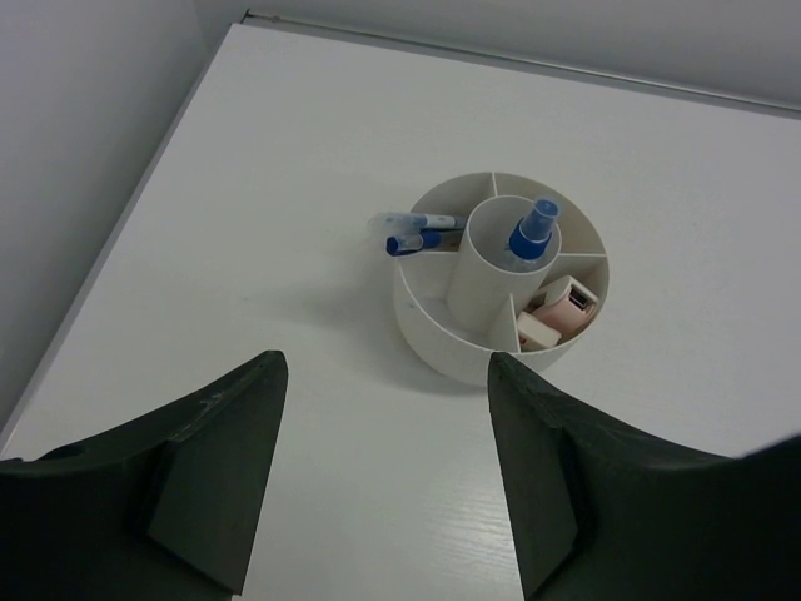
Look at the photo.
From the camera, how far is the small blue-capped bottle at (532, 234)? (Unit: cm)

around 28.7 cm

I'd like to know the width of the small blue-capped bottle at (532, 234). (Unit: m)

around 0.022 m

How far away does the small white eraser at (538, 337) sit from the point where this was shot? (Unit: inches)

around 12.5 in

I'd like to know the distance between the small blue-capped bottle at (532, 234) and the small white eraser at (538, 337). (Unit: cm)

around 7.0 cm

